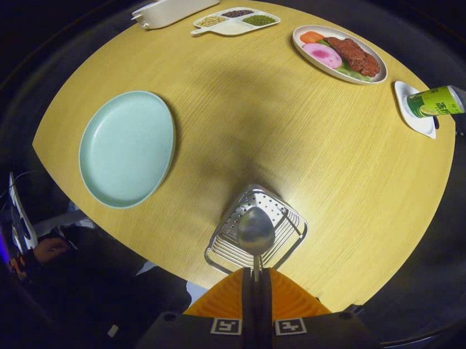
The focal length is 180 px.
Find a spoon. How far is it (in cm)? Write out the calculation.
Pixel: (255, 230)
Endpoints: (243, 249), (274, 236)
Apparent size = √((274 − 243)² + (249 − 236)²) = 34 px
Physical size ≈ 3.1 cm
Depth = focal length × physical size ÷ apparent size = 180 × 3.1 ÷ 34 = 16.4 cm
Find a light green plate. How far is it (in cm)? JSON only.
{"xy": [126, 148], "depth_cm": 23.8}
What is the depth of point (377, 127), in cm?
25.2
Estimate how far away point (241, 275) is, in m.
0.123
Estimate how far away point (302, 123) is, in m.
0.249
